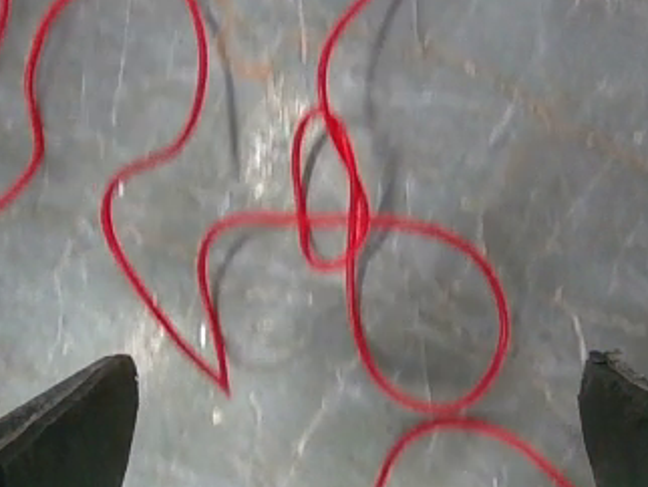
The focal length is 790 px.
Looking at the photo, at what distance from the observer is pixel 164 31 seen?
19.6 centimetres

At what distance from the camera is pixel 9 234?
210 millimetres

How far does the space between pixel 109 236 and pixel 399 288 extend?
75mm

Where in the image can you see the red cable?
[355, 224]

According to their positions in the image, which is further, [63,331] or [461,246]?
[63,331]

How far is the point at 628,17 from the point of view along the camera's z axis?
0.563 ft

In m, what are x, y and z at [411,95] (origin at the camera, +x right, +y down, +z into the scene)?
(0.021, -0.034, 0.184)

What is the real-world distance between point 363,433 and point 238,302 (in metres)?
0.045

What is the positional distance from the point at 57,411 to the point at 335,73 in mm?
105

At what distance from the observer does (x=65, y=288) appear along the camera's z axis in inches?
8.19

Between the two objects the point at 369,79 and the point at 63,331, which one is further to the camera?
the point at 63,331

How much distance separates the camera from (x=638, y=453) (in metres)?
0.116

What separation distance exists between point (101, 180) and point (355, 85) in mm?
69

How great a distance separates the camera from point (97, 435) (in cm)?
13.0

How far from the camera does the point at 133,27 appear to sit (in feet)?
0.649

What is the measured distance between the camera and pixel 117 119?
7.90 inches

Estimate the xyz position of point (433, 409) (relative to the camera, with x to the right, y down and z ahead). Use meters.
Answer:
(0.027, 0.040, 0.188)
